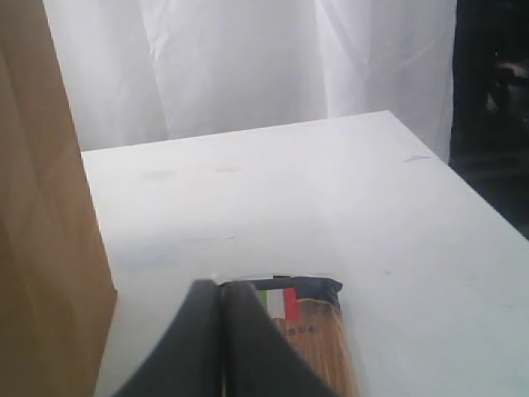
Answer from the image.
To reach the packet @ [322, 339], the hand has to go right.
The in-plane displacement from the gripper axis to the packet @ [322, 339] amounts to 68 mm to the right and 142 mm down.
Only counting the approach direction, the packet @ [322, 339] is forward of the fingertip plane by 186 mm.
